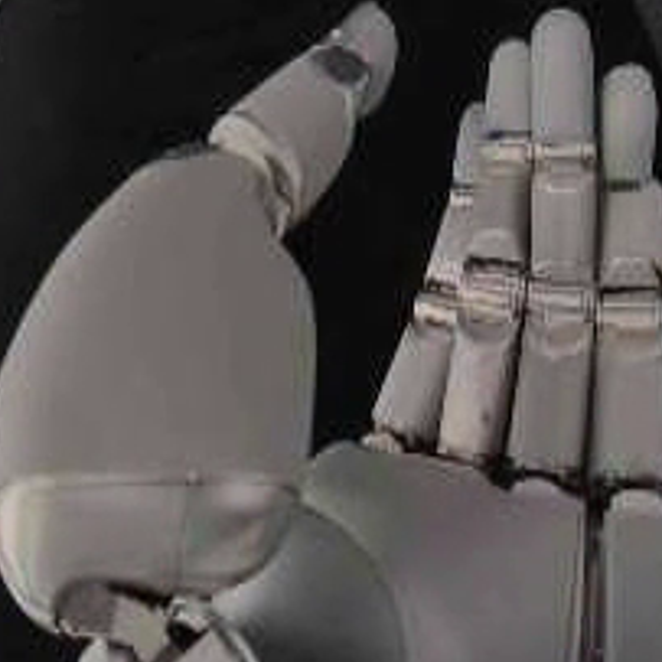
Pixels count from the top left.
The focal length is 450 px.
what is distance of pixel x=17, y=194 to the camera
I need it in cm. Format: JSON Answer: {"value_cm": 88.4}
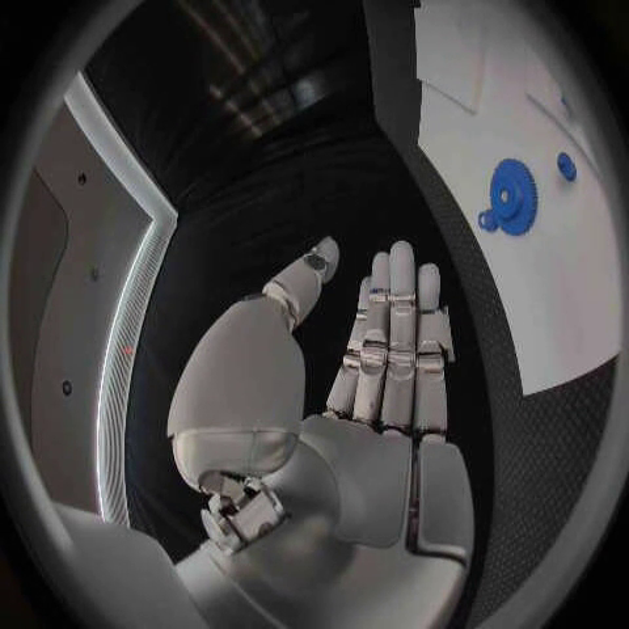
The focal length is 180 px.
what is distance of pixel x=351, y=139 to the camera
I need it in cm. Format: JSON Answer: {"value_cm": 88.2}
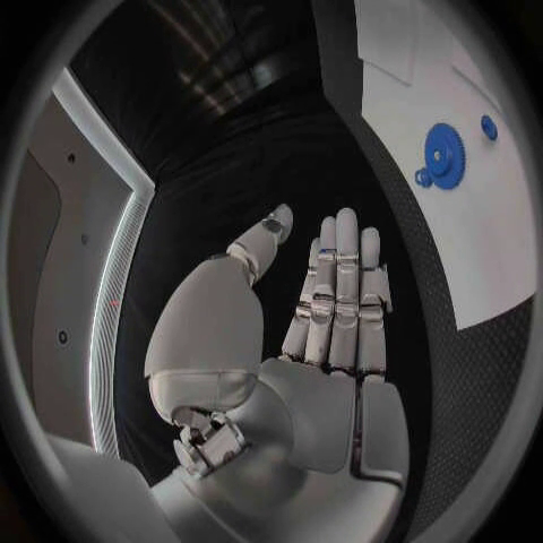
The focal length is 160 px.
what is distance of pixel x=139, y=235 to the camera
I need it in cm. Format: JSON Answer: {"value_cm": 115.4}
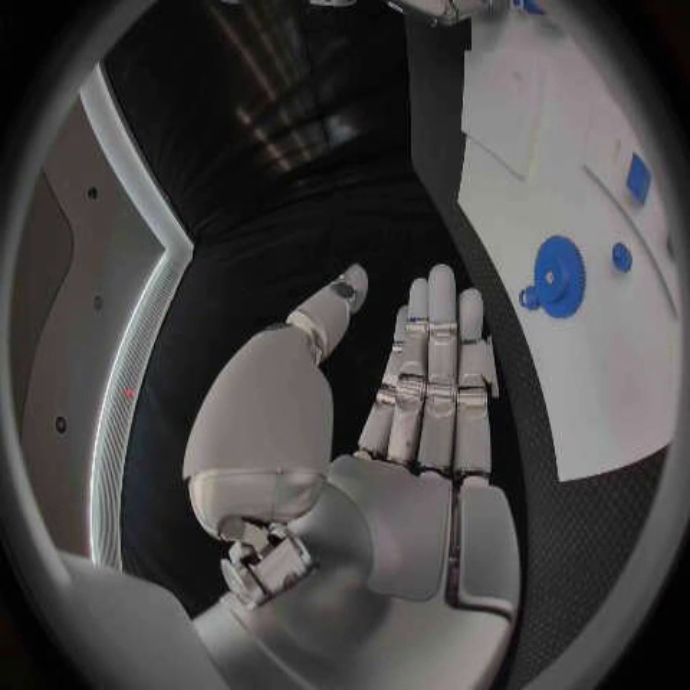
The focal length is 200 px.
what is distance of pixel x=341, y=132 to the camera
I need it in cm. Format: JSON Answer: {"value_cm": 86.4}
